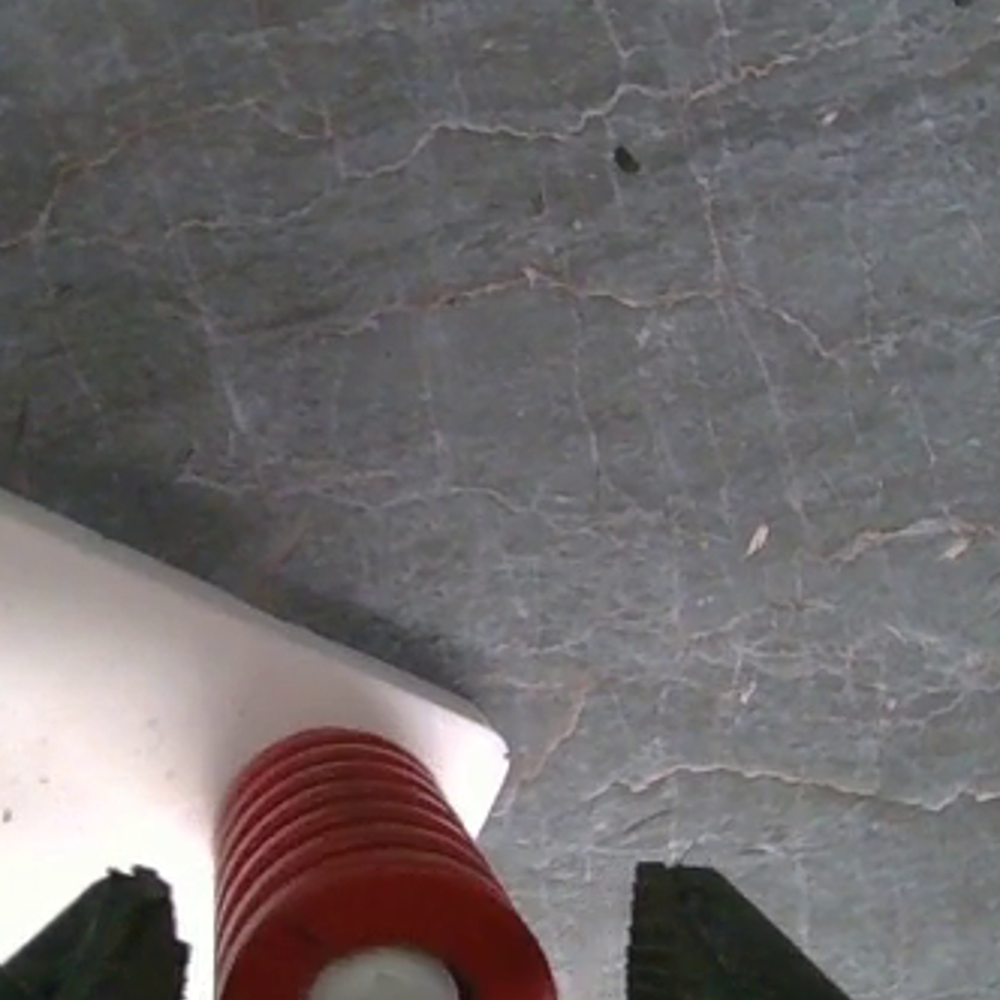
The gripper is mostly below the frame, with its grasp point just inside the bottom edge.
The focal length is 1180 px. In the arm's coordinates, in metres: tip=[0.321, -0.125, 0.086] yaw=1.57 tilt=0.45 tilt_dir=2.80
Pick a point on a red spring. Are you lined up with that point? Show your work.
Red spring: at (384, 989)
Going straight down, the gripper lands at: (412, 964)
Offset right in the picture ≈ -0.003 m
Offset up in the picture ≈ -0.002 m
Picture right, in the arm's axes = (cos(yaw), sin(yaw)) = (cos(1.57), sin(1.57)) = (0.001, 1.000)
Picture up, in the arm's axes = (-sin(yaw), cos(yaw)) = (-1.000, 0.001)
Move = offset right × picture right + offset up × picture up = -0.003 × (0.001, 1.000) + (-0.002) × (-1.000, 0.001) = (0.002, -0.003) m
New position = tip + move = (0.321, -0.125) + (0.002, -0.003) = (0.323, -0.128) m
Length of the move = √(0.002² + (-0.003)²) = 0.004 m
Lined up (within 0.02 m)? 0.004 < 0.02, so yes
